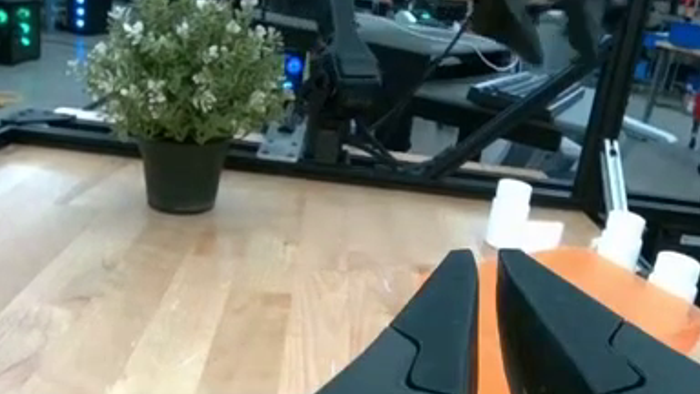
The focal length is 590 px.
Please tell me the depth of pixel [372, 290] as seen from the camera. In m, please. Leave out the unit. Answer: 0.494
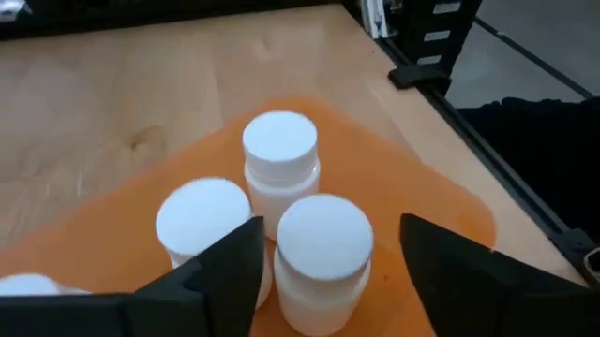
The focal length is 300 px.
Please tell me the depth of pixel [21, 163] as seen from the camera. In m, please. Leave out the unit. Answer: 0.222
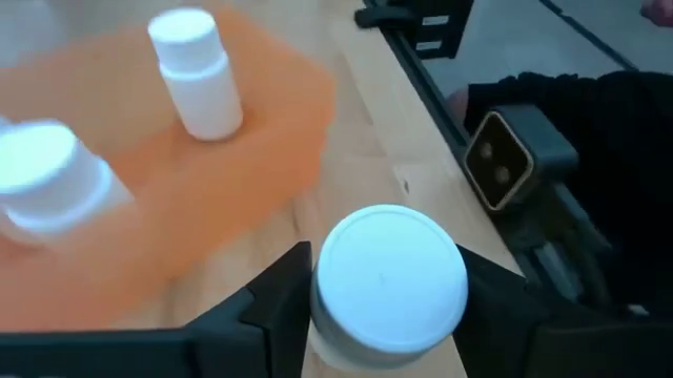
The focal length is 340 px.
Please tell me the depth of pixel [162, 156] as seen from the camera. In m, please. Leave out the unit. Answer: 0.215
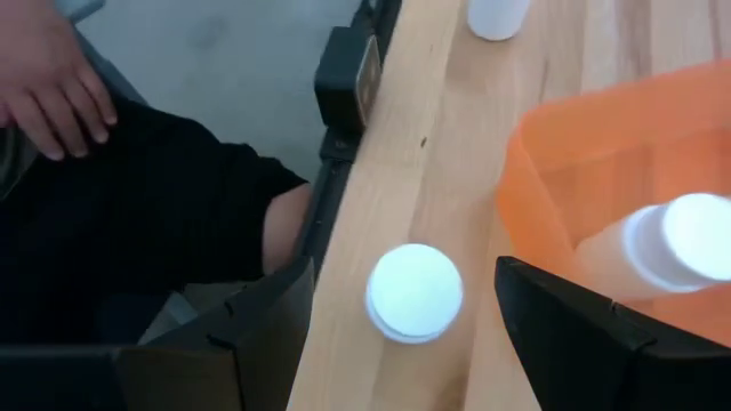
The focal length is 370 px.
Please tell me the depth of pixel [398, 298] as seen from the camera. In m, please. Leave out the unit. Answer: 0.137
